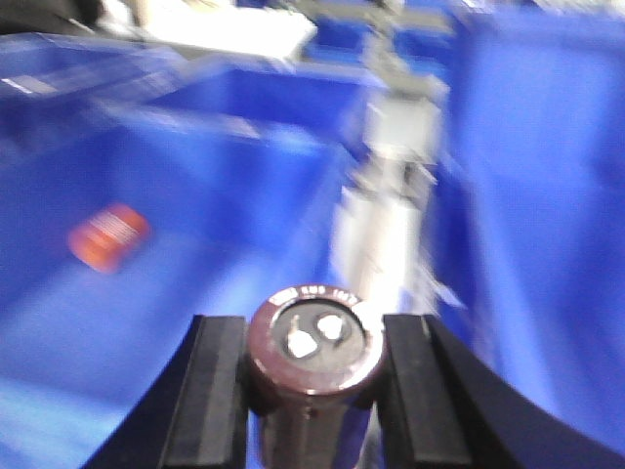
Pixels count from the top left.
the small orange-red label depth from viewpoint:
59.5 cm.
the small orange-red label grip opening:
6.1 cm.
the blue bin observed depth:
55.6 cm.
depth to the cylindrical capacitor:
10.0 cm.
